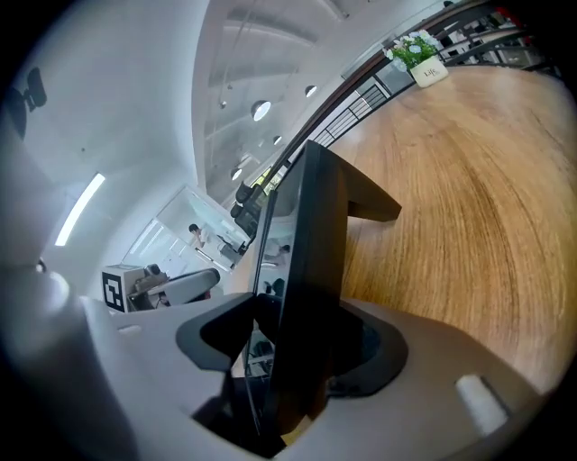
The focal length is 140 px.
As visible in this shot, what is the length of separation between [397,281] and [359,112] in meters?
6.736

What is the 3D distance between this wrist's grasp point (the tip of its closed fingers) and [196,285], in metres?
0.120

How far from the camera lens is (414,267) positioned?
0.081 metres

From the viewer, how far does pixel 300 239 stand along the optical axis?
6.2cm

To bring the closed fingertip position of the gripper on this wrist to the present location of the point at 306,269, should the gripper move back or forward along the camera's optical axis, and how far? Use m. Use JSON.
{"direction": "back", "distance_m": 0.046}

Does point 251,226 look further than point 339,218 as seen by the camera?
Yes

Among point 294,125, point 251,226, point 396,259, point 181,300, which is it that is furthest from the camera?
point 294,125

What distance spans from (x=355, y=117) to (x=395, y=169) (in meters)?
6.620

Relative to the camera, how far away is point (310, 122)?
30.12 inches

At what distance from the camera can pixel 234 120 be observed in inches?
122.36

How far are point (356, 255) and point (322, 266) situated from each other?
91mm

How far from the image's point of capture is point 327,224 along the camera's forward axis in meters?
0.068

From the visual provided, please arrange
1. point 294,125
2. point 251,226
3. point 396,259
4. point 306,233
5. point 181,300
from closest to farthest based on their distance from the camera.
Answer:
point 306,233
point 396,259
point 181,300
point 251,226
point 294,125

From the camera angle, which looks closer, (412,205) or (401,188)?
(412,205)

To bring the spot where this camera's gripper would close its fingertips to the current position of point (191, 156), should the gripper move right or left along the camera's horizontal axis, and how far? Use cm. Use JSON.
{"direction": "left", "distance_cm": 160.5}

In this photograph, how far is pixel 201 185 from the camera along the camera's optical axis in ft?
8.806

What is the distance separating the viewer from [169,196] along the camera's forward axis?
2.314m

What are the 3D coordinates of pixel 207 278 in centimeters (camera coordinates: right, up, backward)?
(-11.2, -6.7, -15.9)

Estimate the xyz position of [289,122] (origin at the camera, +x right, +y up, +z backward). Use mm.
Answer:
(-72, 4661, -5091)

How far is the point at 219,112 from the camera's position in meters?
2.384

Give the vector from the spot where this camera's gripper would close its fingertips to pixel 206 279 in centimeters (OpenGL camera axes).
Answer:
(-10.6, -1.4, -5.0)

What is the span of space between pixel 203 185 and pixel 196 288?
3423 millimetres

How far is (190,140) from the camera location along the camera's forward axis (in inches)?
56.60

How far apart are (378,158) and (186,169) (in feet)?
10.494

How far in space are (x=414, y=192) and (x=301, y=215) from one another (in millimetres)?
144

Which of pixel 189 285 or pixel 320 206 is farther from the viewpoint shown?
pixel 189 285

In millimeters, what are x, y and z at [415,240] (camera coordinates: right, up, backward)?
(105, -10, -92)
